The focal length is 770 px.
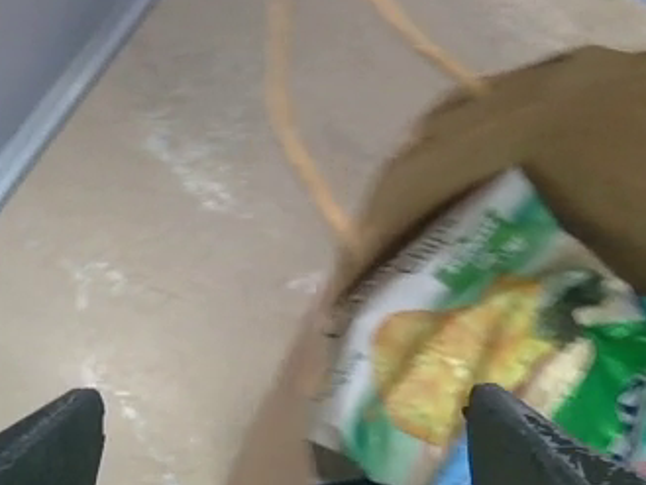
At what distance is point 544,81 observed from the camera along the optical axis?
270mm

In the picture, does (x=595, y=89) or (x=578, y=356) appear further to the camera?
(x=578, y=356)

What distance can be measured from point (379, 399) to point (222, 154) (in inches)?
9.00

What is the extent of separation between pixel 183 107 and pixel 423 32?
0.189 meters

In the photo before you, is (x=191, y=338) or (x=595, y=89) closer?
(x=595, y=89)

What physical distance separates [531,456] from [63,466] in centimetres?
7.3

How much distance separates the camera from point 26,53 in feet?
1.648

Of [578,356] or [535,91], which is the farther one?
[578,356]

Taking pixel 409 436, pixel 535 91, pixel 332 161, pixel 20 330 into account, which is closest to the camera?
pixel 535 91

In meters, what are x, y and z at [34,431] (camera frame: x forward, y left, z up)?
(0.113, 0.043, -0.028)

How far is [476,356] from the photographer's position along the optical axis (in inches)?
14.84

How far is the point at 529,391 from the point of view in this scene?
37.5cm

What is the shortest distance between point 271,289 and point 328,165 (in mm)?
98

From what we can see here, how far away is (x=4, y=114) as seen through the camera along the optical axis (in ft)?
1.679

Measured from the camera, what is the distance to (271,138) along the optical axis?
21.36 inches

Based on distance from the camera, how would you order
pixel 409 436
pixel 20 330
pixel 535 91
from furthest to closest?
pixel 20 330, pixel 409 436, pixel 535 91

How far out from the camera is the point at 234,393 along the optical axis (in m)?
0.499

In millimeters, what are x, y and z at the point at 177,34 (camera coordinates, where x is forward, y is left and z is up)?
(547, 103, 147)

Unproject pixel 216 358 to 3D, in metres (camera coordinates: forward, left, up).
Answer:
(0.502, 0.070, -0.076)

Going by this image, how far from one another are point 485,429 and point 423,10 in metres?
0.501

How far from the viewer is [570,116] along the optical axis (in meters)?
0.333

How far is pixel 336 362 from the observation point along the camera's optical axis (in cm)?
39.5

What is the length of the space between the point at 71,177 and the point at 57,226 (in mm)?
35
